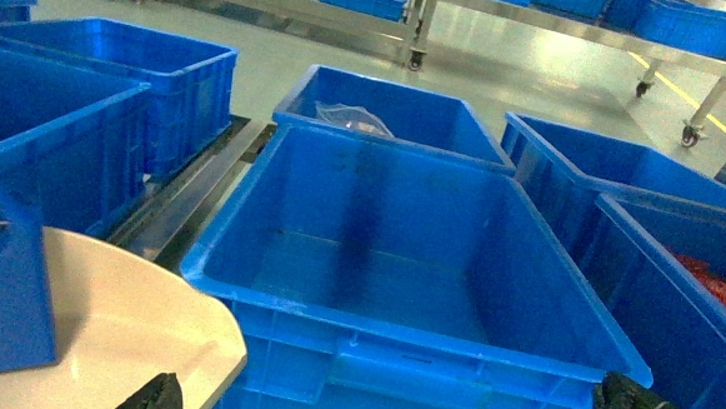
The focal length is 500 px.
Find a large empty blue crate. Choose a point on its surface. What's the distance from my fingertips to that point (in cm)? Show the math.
Where the fingertips would meet: pixel (379, 392), depth ≈ 10.1 cm
Large empty blue crate: pixel (414, 280), depth ≈ 70.3 cm
Forward = object depth − fingertip depth = 70.3 − 10.1 = 60.2 cm
Right of the fingertips ≈ 10.3 cm
Down from the fingertips ≈ -2.1 cm
Straight-line distance = √(forward² + right² + down²) = √(60.2² + 10.3² + (-2.1)²) = 61.1 cm
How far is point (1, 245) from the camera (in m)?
0.270
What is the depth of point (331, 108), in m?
0.862
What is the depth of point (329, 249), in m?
0.724
